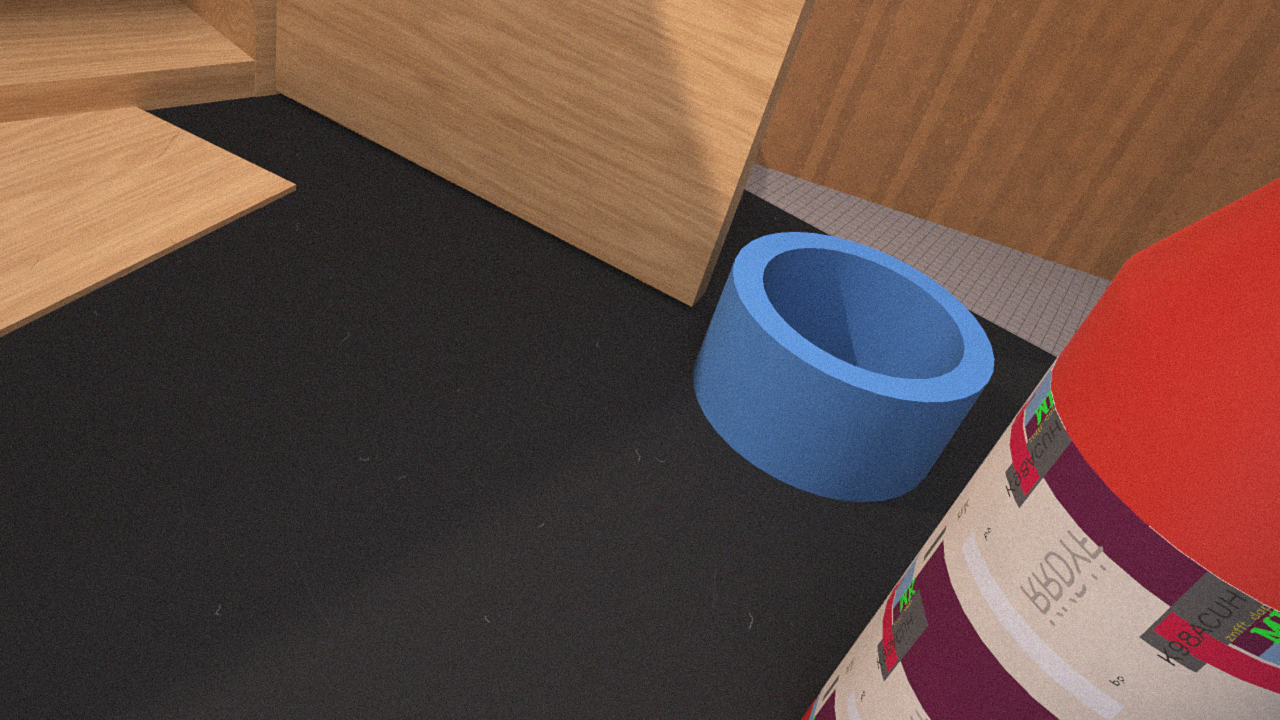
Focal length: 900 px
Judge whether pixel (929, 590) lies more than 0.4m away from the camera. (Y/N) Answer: N
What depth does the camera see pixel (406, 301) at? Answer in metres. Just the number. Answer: 0.332
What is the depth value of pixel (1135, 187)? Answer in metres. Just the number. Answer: 2.633
